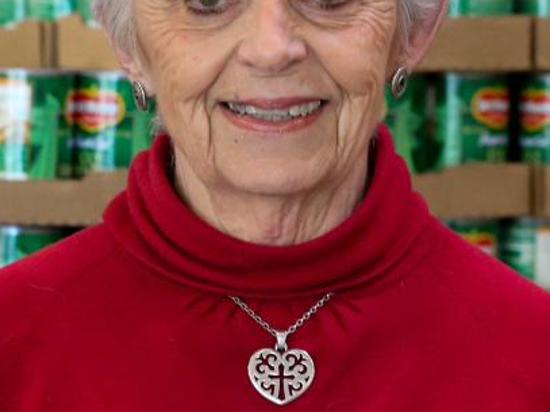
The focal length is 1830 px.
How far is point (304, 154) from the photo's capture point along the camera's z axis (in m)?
1.61

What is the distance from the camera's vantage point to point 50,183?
108 inches

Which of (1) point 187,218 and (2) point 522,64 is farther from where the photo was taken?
(2) point 522,64

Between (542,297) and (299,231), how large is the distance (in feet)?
0.74

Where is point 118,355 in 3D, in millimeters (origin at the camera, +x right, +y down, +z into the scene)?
(-136, 130, 1595)

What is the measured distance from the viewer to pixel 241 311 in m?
1.60

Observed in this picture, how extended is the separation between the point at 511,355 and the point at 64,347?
39 centimetres

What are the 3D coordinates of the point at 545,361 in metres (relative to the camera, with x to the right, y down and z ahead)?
(0.23, 0.13, 1.59)

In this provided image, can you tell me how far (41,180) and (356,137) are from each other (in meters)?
1.21

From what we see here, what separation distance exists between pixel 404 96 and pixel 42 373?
4.53 ft

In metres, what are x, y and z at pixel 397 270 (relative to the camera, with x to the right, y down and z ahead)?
(0.11, 0.06, 1.64)

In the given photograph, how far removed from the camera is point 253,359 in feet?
5.19

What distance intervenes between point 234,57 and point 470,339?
32 cm

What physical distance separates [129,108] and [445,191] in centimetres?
52

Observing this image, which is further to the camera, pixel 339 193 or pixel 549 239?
pixel 549 239

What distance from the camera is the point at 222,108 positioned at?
5.28 feet

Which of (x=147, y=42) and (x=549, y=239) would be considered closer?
(x=147, y=42)

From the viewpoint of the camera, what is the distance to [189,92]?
5.28 ft

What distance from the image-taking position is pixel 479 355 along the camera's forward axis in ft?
5.25

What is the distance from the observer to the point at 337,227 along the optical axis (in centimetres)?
164

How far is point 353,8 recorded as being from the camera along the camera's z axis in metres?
1.59
